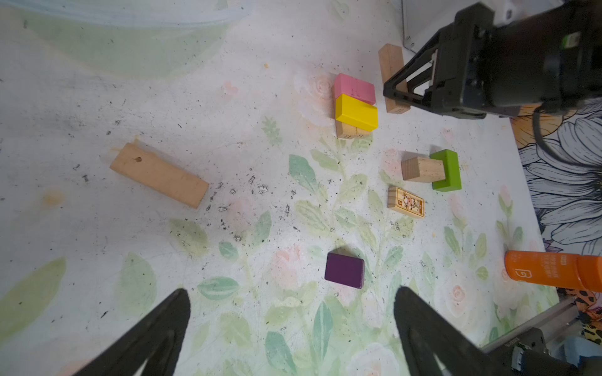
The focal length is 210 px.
measured fingertip distance to the purple block seen at (343, 267):
0.167 metres.
the green block seen at (452, 183) range from camera:
0.339 metres.
the green block seen at (452, 183) left-right relation to gripper:
Right.
